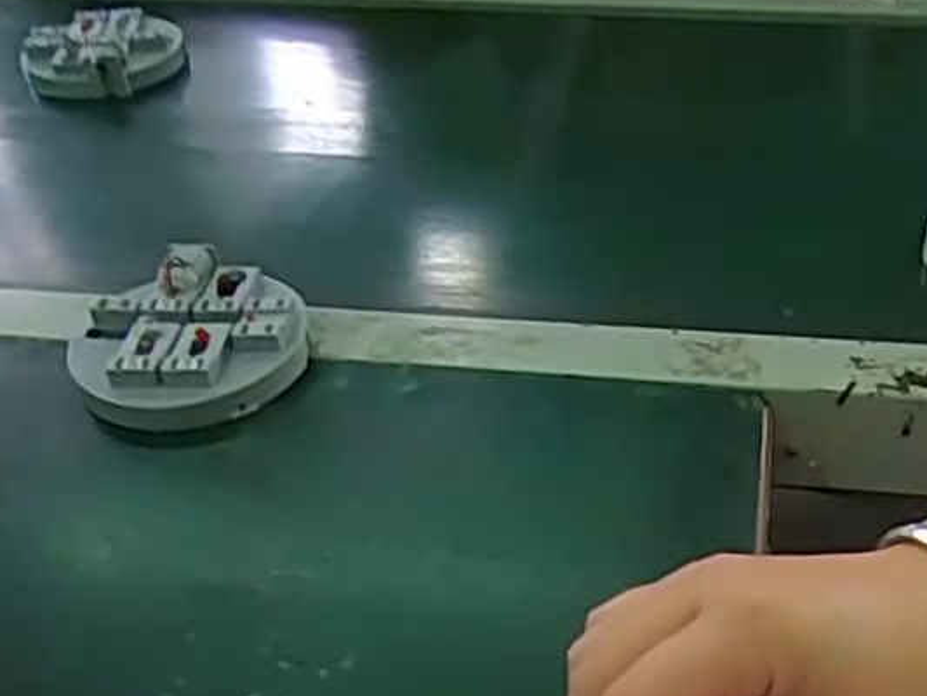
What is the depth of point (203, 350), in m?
0.489
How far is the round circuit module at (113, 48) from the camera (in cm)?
77.2
